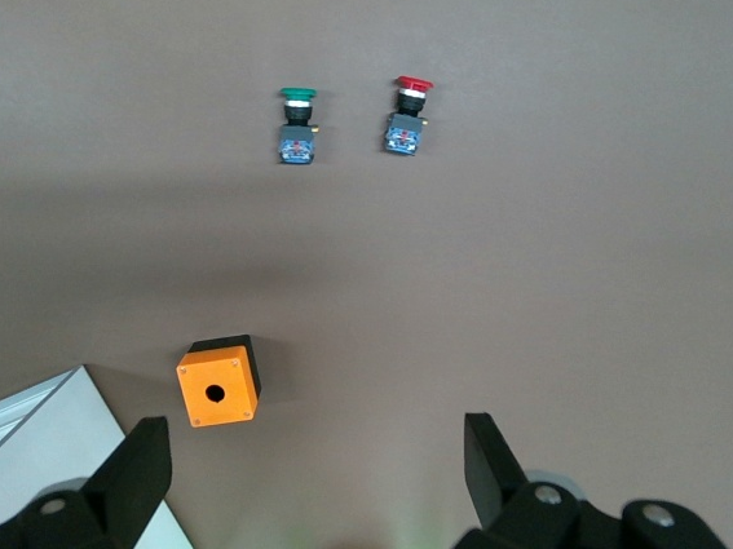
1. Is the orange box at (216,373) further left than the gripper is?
Yes.
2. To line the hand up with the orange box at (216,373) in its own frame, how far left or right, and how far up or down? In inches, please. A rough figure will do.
5 to the left, then 5 down
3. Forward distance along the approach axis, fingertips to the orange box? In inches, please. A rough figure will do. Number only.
15
